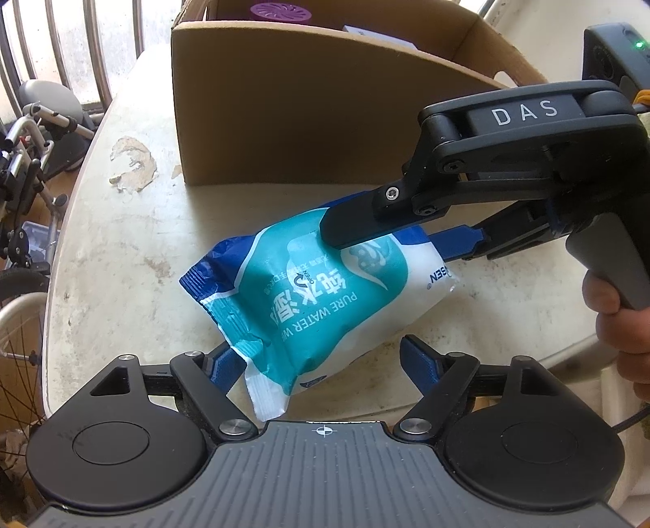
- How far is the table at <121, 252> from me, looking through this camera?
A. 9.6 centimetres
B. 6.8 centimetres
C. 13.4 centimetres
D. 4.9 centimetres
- C. 13.4 centimetres
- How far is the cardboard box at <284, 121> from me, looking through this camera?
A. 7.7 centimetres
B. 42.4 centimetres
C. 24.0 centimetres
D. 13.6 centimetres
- D. 13.6 centimetres
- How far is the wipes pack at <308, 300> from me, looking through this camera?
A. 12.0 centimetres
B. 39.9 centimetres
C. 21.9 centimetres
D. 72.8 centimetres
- A. 12.0 centimetres
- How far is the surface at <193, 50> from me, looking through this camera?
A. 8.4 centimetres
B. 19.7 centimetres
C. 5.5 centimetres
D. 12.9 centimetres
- A. 8.4 centimetres
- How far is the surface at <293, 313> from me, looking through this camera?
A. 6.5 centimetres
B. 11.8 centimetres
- B. 11.8 centimetres
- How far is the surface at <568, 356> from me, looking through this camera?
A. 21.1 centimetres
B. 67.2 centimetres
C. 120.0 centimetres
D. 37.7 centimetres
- A. 21.1 centimetres
